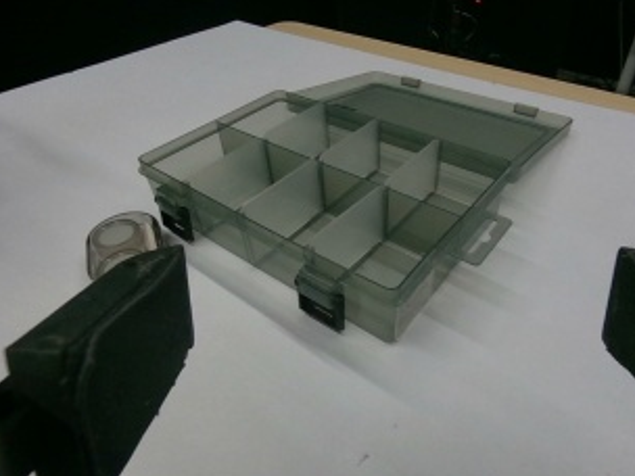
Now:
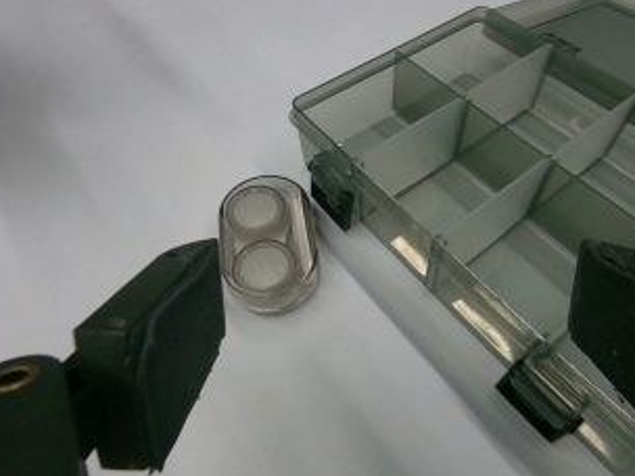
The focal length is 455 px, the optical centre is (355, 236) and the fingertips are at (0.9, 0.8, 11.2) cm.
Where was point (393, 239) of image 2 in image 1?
[225, 238]
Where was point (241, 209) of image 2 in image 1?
[105, 236]
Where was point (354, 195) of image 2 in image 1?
[189, 210]
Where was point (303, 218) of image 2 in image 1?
[153, 232]
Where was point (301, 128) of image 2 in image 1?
[149, 175]
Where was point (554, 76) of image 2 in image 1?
[336, 125]
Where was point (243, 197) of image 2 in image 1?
[107, 228]
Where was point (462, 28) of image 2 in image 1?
[268, 105]
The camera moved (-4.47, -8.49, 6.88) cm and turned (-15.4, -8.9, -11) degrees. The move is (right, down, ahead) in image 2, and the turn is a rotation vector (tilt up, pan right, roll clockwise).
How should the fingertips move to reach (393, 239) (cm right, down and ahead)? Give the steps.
In image 1: (225, 238)
Lens distortion: small
With the camera's turn undone = (225, 238) rotated by (15.4, 8.9, 11) degrees = (309, 96)
Disparity in y = 96 − 239 = -143 px
Pixels from centre = 96 − 236 = -140 px
Depth = (focal length × move down − pixels from centre × move ahead) / disparity = (455 × (-8.49) − (-140) × 6.88) / (-143) = (-3862.95 − (-963.2)) / (-143) = -2899.75 / (-143) = 20.3 cm
Right of the camera = (x − centre x) × depth / focal length = (393 − 355) × 20.3 / 455 = 1.7 cm
Down from the camera = (y − centre y) × depth / focal length = (239 − 236) × 20.3 / 455 = 0.1 cm
From the fingertips = (right, down, depth) − fingertips = (1.7, 0.1, 20.3) − (0.9, 0.8, 11.2) = (0.8, -0.7, 9.1) cm
Would the fingertips close on that exact spot? no
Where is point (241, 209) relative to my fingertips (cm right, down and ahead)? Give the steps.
In image 1: (105, 236)
Lens distortion: small
With the camera's turn undone = (105, 236) rotated by (15.4, 8.9, 11) degrees = (197, 75)
Disparity in y = 75 − 209 = -134 px
Pixels from centre = 75 − 236 = -161 px
Depth = (focal length × move down − pixels from centre × move ahead) / disparity = (455 × (-8.49) − (-161) × 6.88) / (-134) = (-3862.95 − (-1107.68)) / (-134) = -2755.27 / (-134) = 20.6 cm
Right of the camera = (x − centre x) × depth / focal length = (241 − 355) × 20.6 / 455 = -5.2 cm
Down from the camera = (y − centre y) × depth / focal length = (209 − 236) × 20.6 / 455 = -1.2 cm
From the fingertips = (right, down, depth) − fingertips = (-5.2, -1.2, 20.6) − (0.9, 0.8, 11.2) = (-6.1, -2.0, 9.4) cm
Would the fingertips close on that exact spot? no
